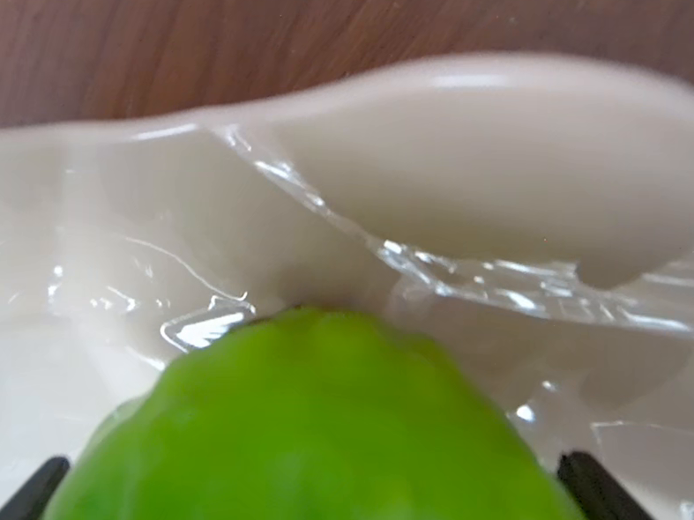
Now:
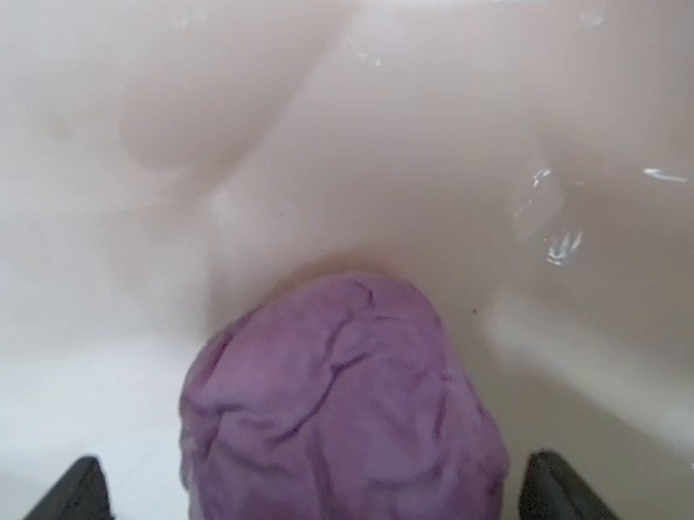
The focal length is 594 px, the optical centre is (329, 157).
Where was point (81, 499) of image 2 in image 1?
on the gripper
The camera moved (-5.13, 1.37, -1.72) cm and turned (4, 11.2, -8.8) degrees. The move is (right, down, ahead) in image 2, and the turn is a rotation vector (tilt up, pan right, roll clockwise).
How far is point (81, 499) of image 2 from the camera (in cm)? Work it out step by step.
Match in image 1: it moves with the camera, so can't triangulate
Depth by eye: about 8.5 cm
